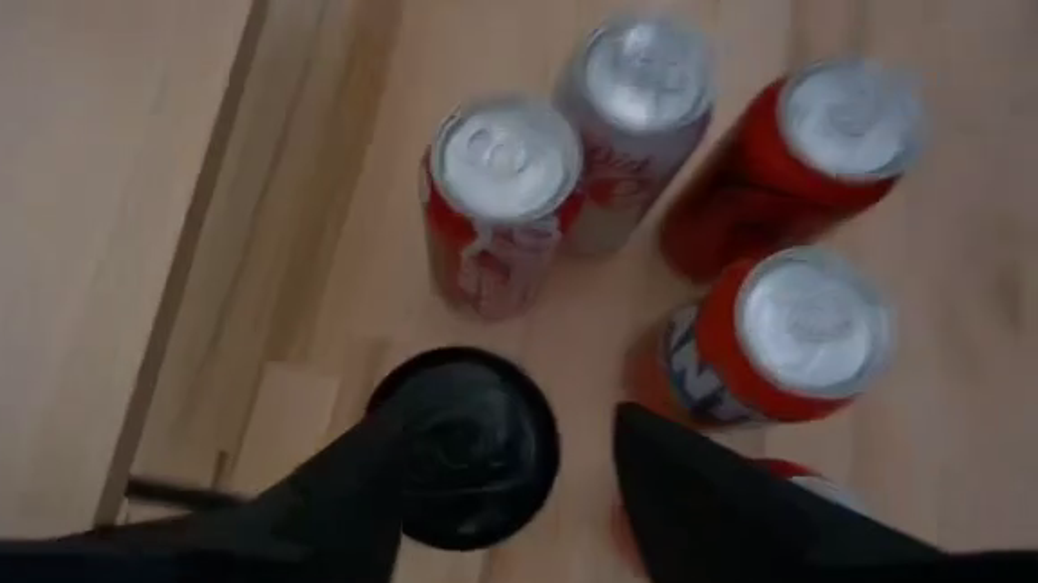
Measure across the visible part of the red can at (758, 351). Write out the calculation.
Physical size ≈ 5.8 cm
Edges: (711, 290), (812, 420)
Apparent size = √((812 - 711)² + (420 - 290)²) = 165 px
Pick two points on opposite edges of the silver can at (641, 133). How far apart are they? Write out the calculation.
Physical size ≈ 4.8 cm
Edges: (582, 137), (704, 130)
Apparent size = √((704 - 582)² + (137 - 130)²) = 122 px
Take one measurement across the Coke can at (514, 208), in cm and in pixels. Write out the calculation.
Physical size ≈ 5.8 cm
Edges: (423, 208), (574, 208)
Apparent size = 574 - 423 = 151 px
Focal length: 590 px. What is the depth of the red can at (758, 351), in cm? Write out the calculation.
Distance from the camera = focal length × physical size / apparent size = 590 × 5.8 / 165 = 20.7 cm
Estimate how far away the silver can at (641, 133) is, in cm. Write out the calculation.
Distance from the camera = focal length × physical size / apparent size = 590 × 4.8 / 122 = 23.2 cm
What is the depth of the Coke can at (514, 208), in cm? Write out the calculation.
Distance from the camera = focal length × physical size / apparent size = 590 × 5.8 / 151 = 22.7 cm
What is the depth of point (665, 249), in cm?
33.7
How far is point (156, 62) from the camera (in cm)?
20.1
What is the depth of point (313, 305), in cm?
32.9
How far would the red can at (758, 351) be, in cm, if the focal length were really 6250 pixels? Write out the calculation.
Distance from the camera = focal length × physical size / apparent size = 6250 × 5.8 / 165 = 219.7 cm
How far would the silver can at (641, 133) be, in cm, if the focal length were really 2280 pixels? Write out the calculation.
Distance from the camera = focal length × physical size / apparent size = 2280 × 4.8 / 122 = 89.7 cm
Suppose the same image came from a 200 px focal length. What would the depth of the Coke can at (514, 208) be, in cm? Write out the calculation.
Distance from the camera = focal length × physical size / apparent size = 200 × 5.8 / 151 = 7.7 cm
